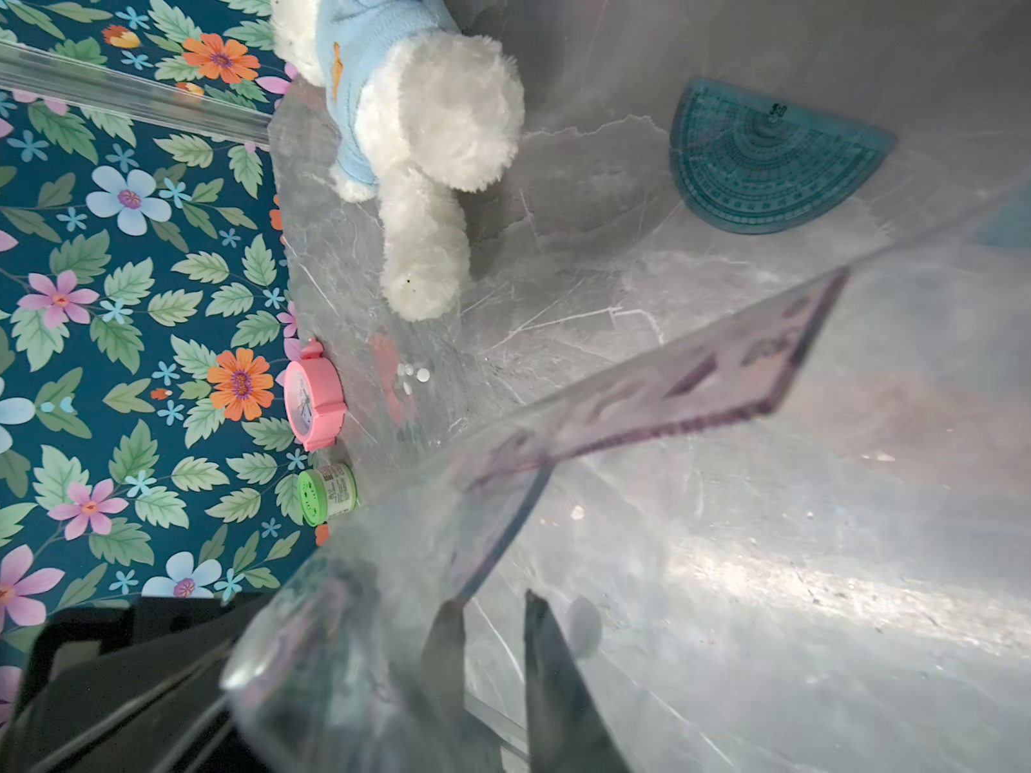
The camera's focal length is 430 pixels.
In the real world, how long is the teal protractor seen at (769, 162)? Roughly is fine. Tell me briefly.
Physically, the teal protractor seen at (769, 162) is about 9 cm in length.

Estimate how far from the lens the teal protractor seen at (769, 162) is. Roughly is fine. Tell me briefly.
The distance between the lens and the teal protractor seen at (769, 162) is 21 cm.

